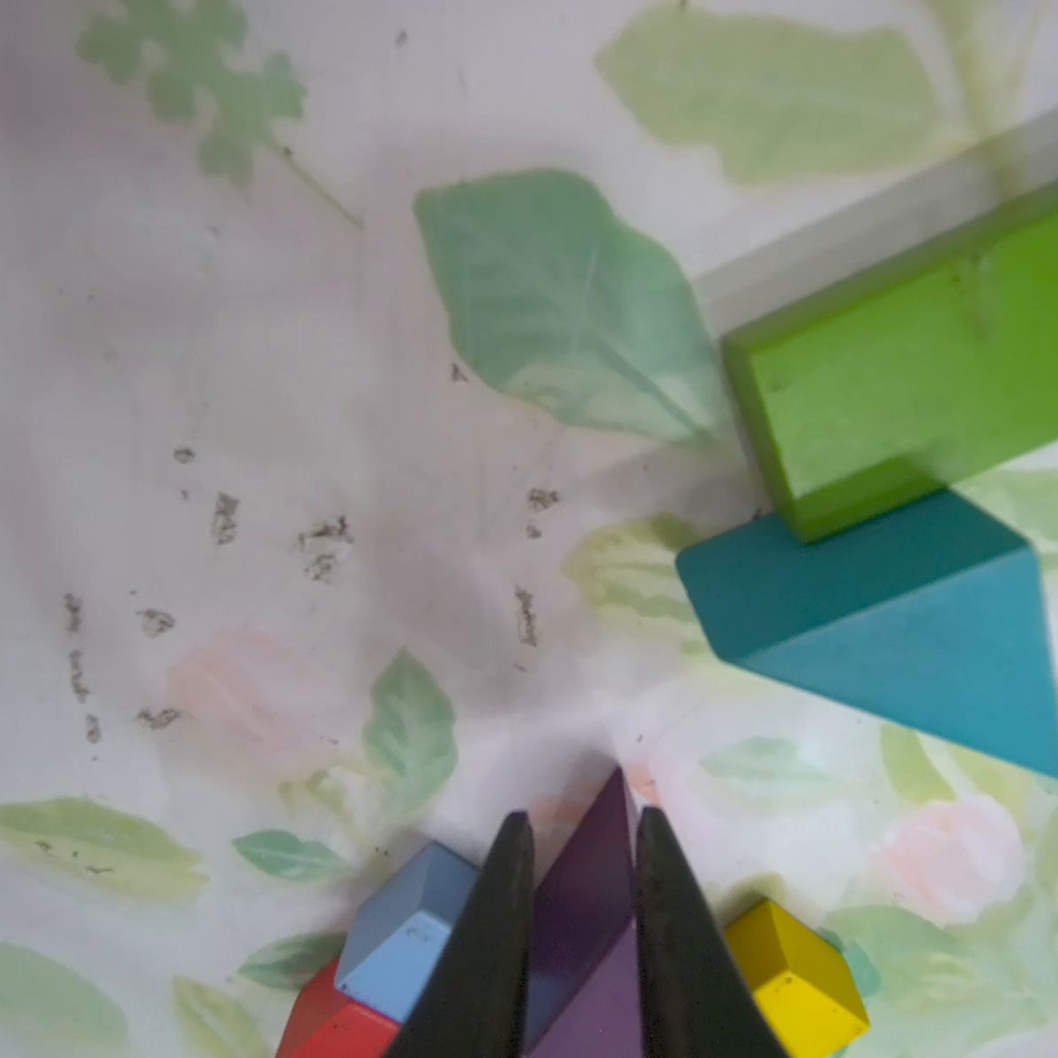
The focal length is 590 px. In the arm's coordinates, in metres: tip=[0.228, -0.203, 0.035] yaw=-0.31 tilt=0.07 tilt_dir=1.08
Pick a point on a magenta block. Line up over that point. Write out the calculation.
Magenta block: at (582, 994)
Spot straight below the gripper: (588, 737)
Offset right in the picture ≈ -0.001 m
Offset up in the picture ≈ -0.012 m
Picture right, in the arm's axes = (cos(yaw), sin(yaw)) = (cos(-0.31), sin(-0.31)) = (0.952, -0.305)
Picture up, in the arm's axes = (-sin(yaw), cos(yaw)) = (0.305, 0.952)
Move = offset right · picture right + offset up · picture up = -0.001 · (0.952, -0.305) + (-0.012) · (0.305, 0.952) = (-0.005, -0.011) m
Target = tip + move = (0.228, -0.203) + (-0.005, -0.011) = (0.223, -0.214) m
Length of the move = √((-0.005)² + (-0.011)²) = 0.012 m
Lined up already (within 0.02 m)? 0.012 < 0.02, so yes
